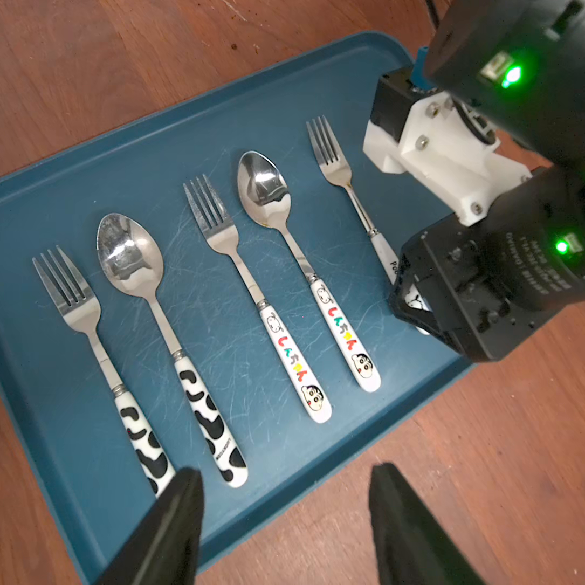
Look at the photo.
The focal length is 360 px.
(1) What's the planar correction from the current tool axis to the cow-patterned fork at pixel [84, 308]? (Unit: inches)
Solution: Left: 5.4 in, down: 1.7 in
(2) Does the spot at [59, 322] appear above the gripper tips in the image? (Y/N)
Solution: Y
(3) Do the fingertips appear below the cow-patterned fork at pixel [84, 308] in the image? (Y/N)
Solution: Y
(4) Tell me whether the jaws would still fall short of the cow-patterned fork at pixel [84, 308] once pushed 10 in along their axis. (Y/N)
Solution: N
